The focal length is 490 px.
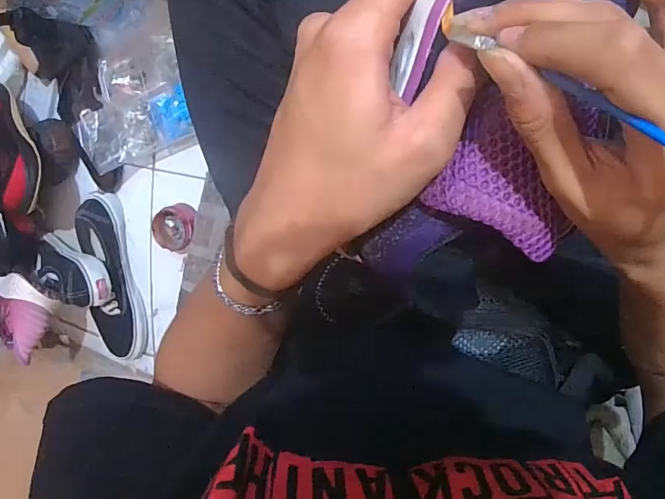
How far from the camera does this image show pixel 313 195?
18.4cm

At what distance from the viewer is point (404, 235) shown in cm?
23.1

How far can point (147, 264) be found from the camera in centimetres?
68.4

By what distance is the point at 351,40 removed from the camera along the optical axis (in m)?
0.162

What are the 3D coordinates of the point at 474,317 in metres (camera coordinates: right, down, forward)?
(0.102, 0.052, 0.341)

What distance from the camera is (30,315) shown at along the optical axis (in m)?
0.579

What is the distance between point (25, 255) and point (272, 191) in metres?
0.662

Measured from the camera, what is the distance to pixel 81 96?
592 mm

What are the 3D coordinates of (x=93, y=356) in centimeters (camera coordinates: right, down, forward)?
(-41.8, 19.5, 75.5)

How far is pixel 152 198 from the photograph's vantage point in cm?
66.0

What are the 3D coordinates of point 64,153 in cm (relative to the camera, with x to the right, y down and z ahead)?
(-41.5, -12.8, 64.7)

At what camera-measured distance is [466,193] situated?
0.639 ft

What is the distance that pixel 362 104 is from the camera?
0.166 m
